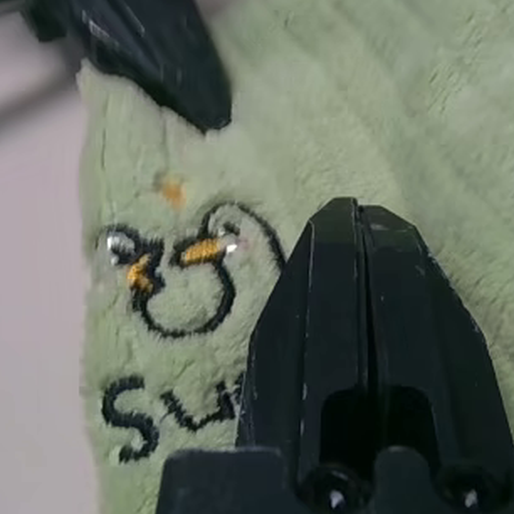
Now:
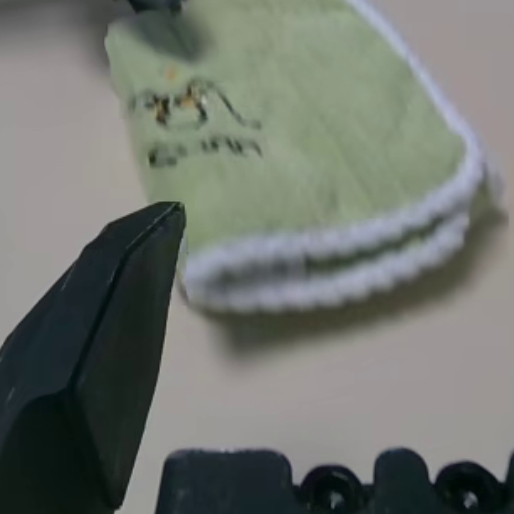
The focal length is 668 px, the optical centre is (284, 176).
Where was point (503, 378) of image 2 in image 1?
out of view
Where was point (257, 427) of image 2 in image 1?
out of view
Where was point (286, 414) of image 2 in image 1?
out of view
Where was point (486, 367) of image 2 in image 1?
out of view
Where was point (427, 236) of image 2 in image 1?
out of view
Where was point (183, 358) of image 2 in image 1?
out of view
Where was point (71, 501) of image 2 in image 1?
on the gripper
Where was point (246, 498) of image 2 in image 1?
on the gripper
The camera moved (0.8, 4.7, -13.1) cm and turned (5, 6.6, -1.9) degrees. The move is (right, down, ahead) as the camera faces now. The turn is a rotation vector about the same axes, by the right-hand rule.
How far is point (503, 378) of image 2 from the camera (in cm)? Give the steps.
In image 1: out of view, so can't triangulate
Depth by eye ≈ 20.2 cm
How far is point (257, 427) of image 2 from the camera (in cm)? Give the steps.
In image 1: out of view, so can't triangulate
Depth by eye ≈ 18.6 cm
